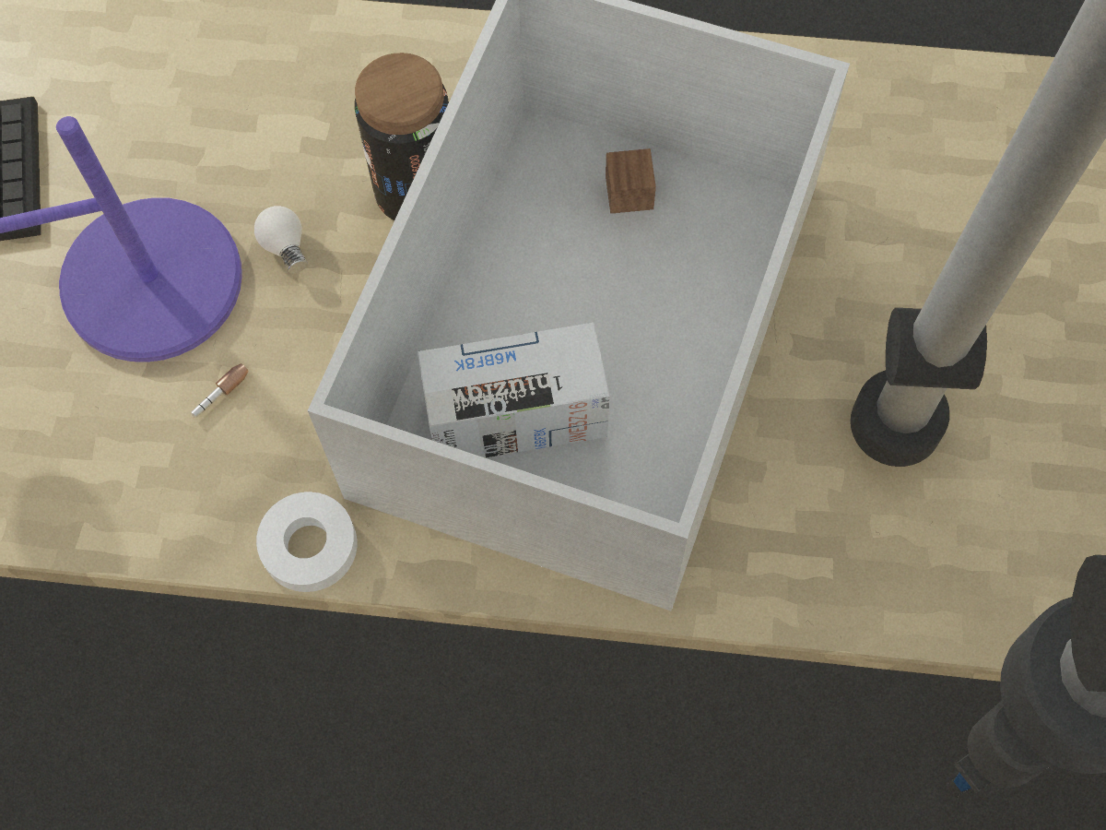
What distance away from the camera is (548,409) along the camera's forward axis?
1081 millimetres

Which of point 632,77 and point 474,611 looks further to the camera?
point 632,77

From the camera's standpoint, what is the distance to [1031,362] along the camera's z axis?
3.854ft

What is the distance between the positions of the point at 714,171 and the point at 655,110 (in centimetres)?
7.7

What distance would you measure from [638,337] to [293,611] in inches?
38.79

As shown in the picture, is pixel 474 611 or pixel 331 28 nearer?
pixel 474 611

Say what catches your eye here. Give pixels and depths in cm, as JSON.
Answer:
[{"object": "bulb", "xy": [281, 236], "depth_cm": 119.1}]

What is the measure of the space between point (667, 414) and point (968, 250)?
13.43 inches

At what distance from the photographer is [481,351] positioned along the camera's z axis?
1.09 metres

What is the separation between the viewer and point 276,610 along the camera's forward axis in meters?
2.02

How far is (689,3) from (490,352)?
1.46 meters

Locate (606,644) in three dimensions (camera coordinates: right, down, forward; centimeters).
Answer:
(7.1, 30.4, 199.4)

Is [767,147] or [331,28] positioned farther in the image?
[331,28]

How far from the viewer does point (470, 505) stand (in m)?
1.04

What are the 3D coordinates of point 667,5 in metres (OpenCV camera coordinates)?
(0.183, -0.652, 2.395)

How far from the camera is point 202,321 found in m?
1.18

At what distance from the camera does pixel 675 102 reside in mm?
1186

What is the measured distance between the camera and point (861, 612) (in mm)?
1099
